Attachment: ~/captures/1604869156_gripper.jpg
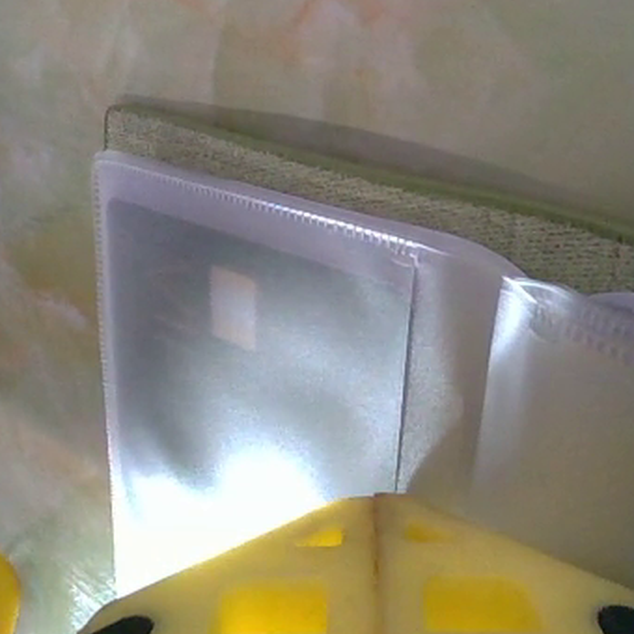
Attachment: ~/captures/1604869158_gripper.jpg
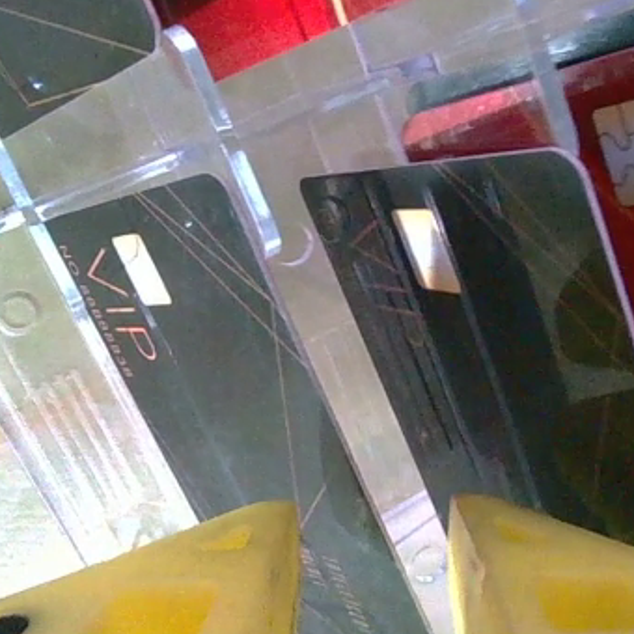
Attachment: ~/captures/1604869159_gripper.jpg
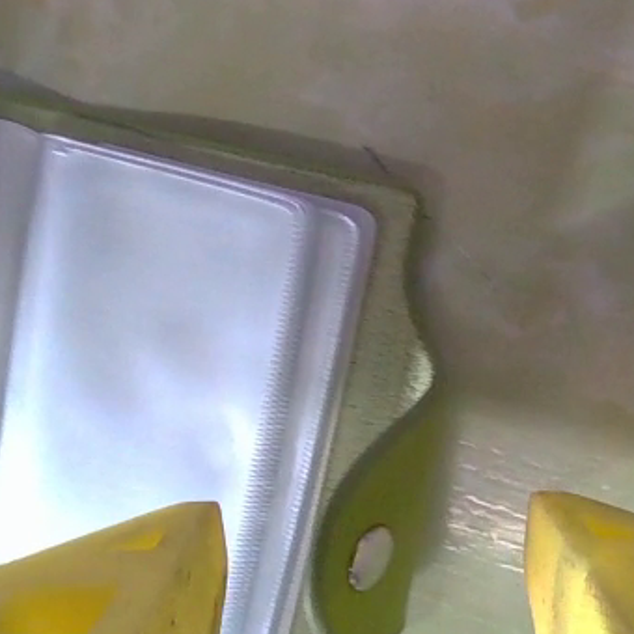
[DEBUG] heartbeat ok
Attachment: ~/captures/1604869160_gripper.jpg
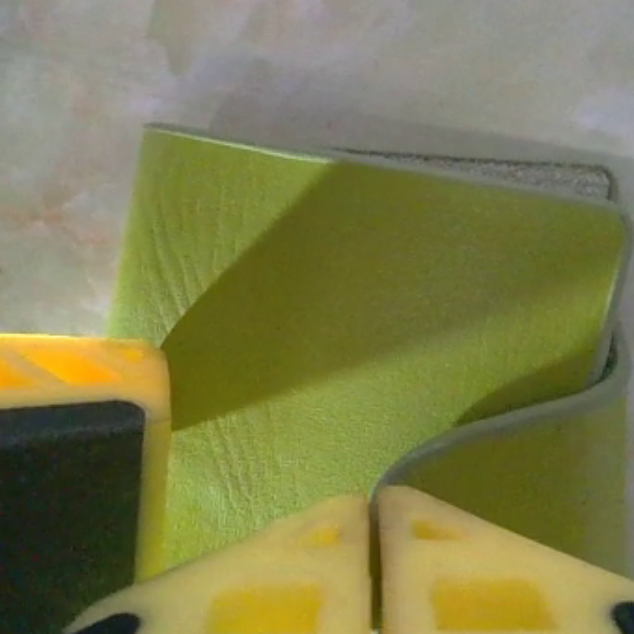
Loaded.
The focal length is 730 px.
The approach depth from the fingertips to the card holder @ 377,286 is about 1.9 centimetres.
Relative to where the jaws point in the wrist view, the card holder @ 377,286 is 2.6 centimetres up.
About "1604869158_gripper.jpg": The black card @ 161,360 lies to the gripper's left.
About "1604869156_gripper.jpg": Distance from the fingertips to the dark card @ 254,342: 3.3 centimetres.
